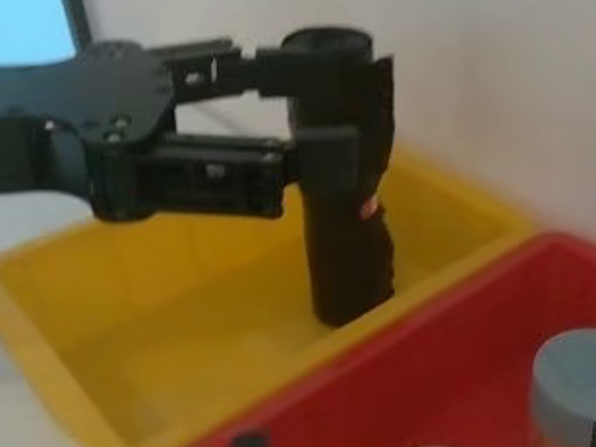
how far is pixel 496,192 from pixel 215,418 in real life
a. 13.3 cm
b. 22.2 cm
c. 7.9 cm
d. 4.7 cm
b

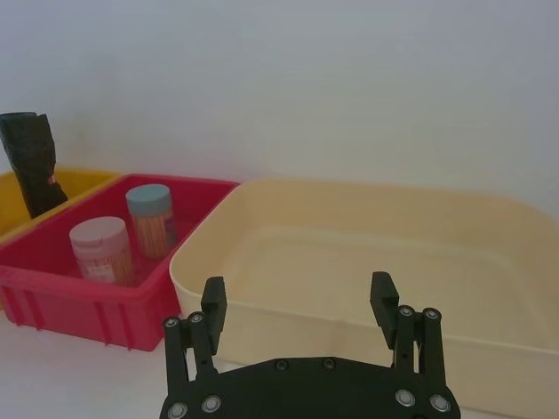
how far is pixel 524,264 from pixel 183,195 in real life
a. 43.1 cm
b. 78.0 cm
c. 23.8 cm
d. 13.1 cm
a

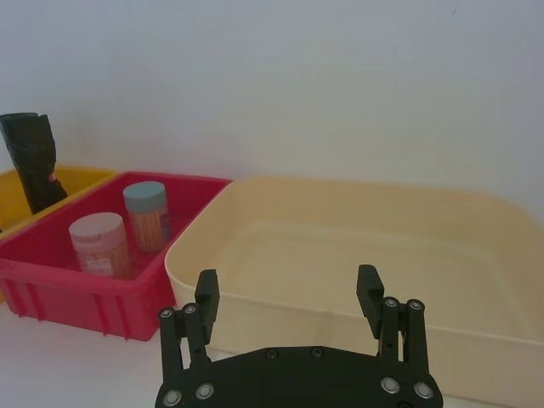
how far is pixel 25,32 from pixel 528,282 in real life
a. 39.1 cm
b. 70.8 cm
b

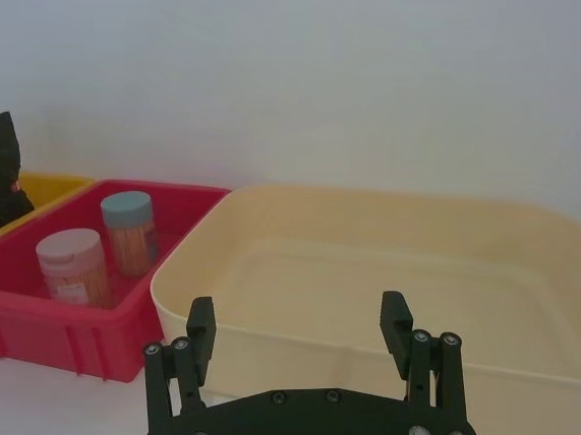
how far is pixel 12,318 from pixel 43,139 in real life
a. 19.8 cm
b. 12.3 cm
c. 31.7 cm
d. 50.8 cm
c

